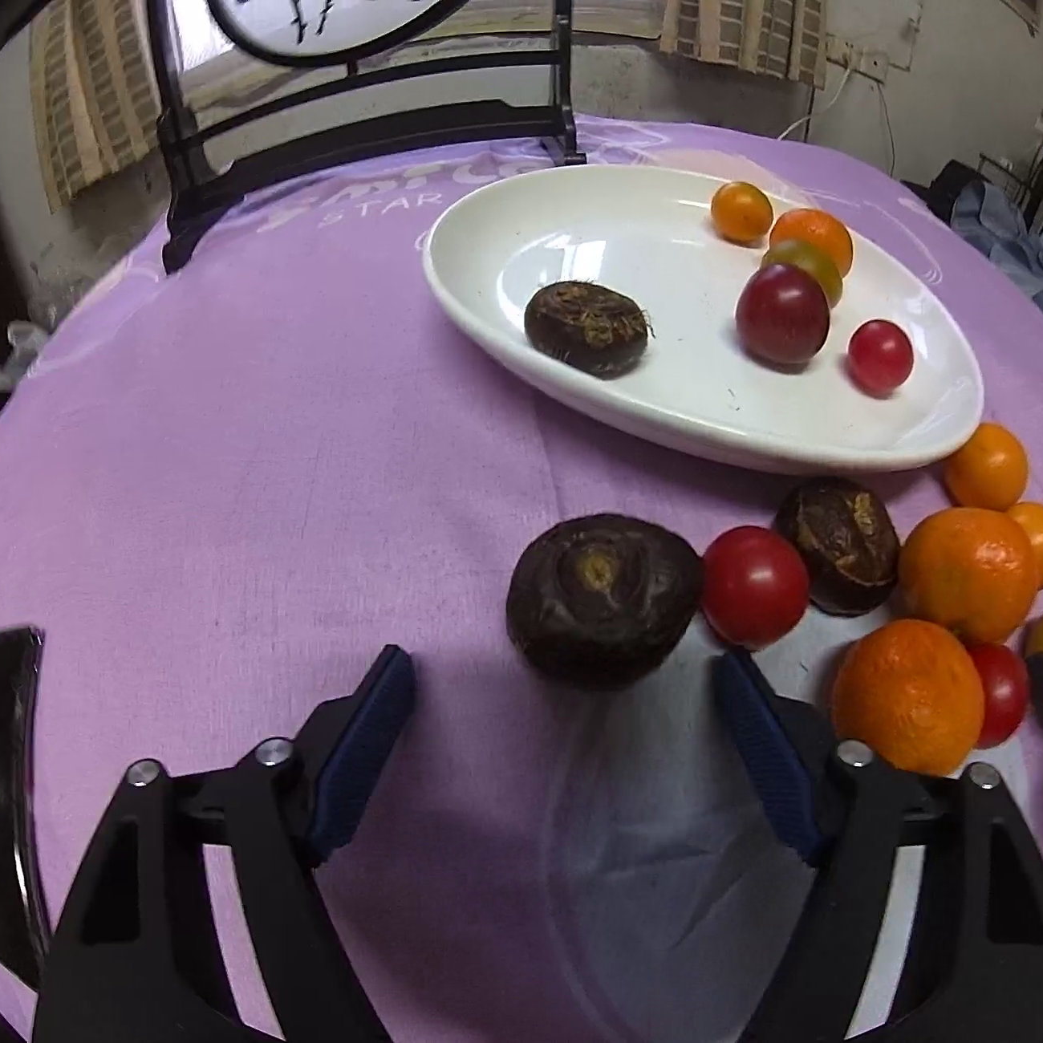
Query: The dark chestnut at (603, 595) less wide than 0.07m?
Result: Yes
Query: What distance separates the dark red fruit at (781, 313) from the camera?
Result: About 15cm
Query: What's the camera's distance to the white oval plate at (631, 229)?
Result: About 24cm
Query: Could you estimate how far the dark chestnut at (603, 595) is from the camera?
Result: About 11cm
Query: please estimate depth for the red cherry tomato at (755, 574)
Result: About 11cm
